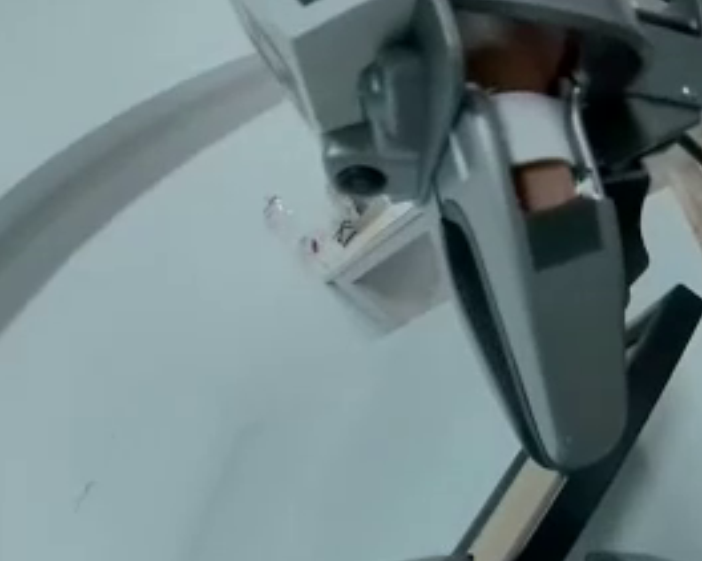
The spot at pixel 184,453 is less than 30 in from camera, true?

No

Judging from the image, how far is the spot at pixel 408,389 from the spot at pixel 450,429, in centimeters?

10.8 cm

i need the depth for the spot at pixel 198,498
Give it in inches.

34.2 in

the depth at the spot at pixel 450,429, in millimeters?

303 mm

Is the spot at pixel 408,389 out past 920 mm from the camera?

No

